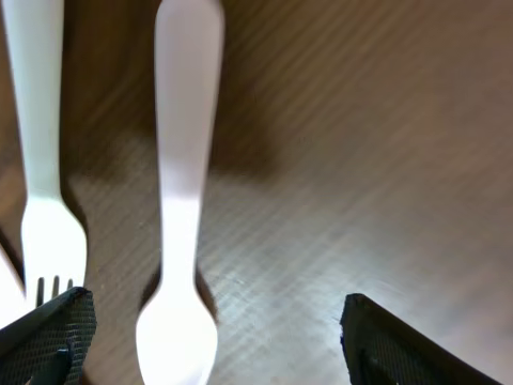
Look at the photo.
the white utensil @ column 53, row 235 along-axis distance ahead of gripper: 4.5 cm
the white utensil @ column 53, row 235 sideways distance from gripper: 6.4 cm to the left
